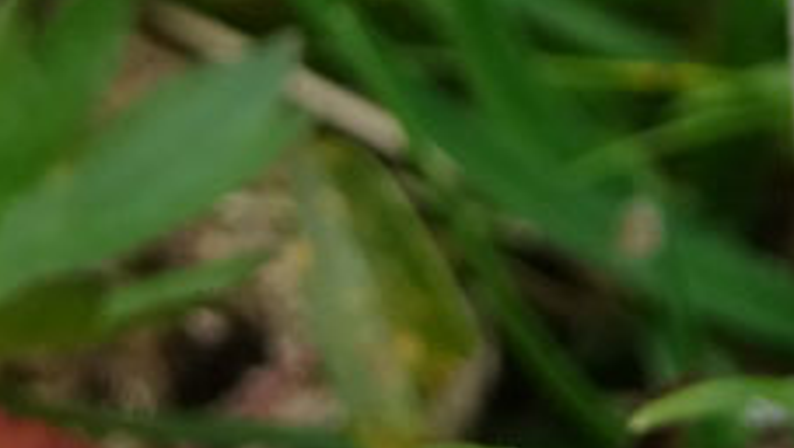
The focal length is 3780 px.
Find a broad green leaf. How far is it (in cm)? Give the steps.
Position in the image: (379, 299)
Opposite edges: (334, 141), (414, 442)
Span in the image = √((414 − 334)² + (442 − 141)²) = 311 px
True span ≈ 1.4 cm
Distance = focal length × true span ÷ span in the image = 3780 × 1.4 ÷ 311 = 17.0 cm
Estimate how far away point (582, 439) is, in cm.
17.7
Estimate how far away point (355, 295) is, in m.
0.17
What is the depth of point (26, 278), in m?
0.15
